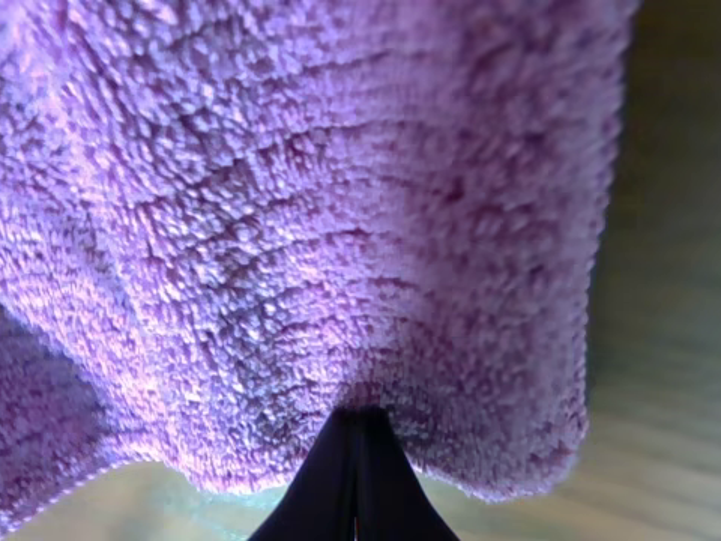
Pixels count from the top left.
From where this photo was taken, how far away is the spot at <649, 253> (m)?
0.064m

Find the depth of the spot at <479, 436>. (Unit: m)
0.091m

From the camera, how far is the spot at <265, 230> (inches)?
3.0in

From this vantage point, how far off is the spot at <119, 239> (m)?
0.083m

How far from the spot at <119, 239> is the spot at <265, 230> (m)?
0.027m

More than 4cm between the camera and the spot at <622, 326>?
yes

